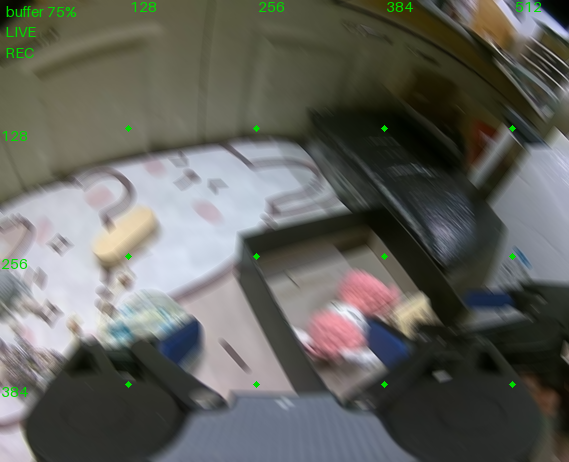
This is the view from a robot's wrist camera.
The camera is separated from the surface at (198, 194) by 0.351 m.
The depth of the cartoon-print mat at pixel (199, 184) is 0.361 m.
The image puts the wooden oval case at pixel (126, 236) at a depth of 0.263 m.
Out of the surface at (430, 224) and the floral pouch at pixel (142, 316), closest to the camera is the floral pouch at pixel (142, 316).
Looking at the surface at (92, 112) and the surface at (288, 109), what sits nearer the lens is the surface at (92, 112).
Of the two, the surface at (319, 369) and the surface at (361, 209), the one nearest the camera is the surface at (319, 369).
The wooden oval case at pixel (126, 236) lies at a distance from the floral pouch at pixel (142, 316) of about 0.107 m.
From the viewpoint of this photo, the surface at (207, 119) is 0.379 m away.
